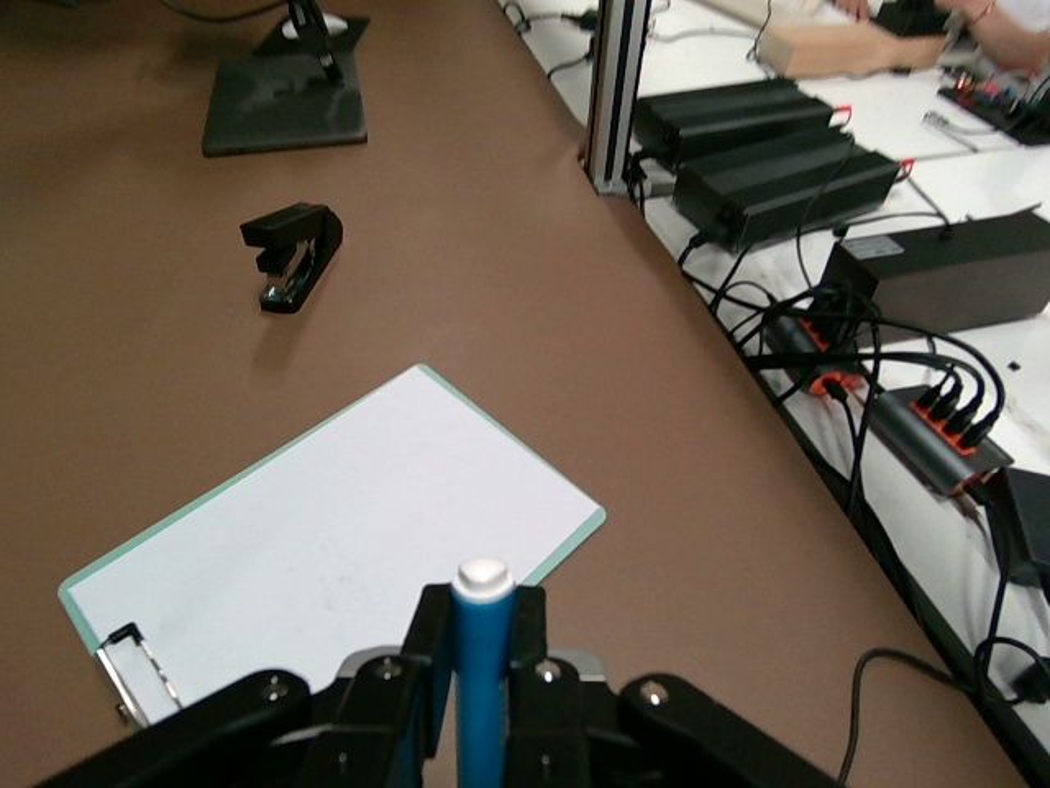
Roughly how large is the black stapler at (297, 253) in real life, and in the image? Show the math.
Physical span ≈ 8.3 cm
Opposite edges: (286, 208), (308, 292)
Span in the image = √((308 - 286)² + (292 - 208)²) = 87 px
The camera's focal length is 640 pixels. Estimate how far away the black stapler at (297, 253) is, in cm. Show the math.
Distance = focal length × physical span / span in the image = 640 × 8.3 / 87 = 61.1 cm
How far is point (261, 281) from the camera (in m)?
0.646
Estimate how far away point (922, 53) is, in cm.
111.1
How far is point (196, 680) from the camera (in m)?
0.378
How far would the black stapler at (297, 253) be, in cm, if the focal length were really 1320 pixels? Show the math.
Distance = focal length × physical span / span in the image = 1320 × 8.3 / 87 = 125.9 cm
